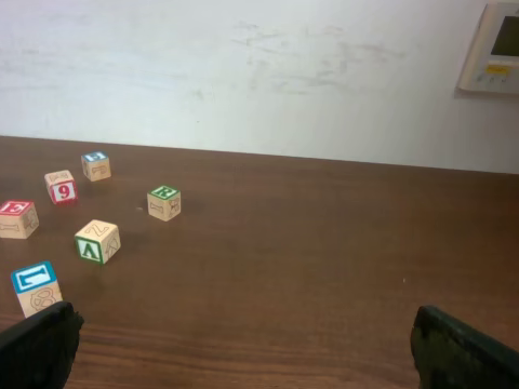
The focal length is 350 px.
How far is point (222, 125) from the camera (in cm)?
60.7
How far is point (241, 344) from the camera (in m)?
0.286
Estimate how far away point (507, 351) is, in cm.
6.7
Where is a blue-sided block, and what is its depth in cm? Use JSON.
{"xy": [34, 276], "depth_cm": 29.3}
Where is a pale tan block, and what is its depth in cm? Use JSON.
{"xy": [98, 242], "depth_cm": 34.2}
